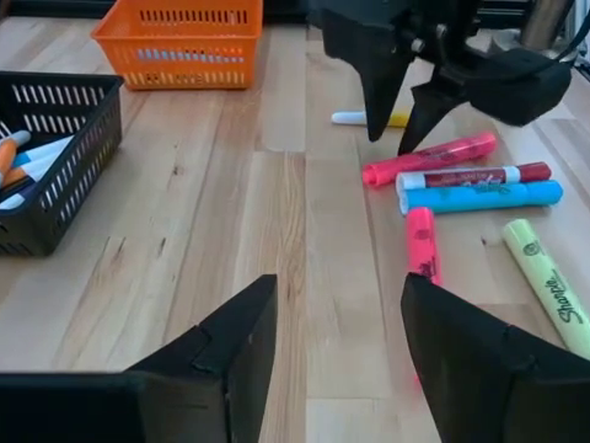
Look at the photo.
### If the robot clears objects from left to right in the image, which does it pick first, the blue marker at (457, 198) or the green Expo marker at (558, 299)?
the blue marker

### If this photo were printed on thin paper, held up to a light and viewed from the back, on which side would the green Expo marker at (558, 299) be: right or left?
left

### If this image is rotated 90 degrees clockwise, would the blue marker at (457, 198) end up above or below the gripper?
below

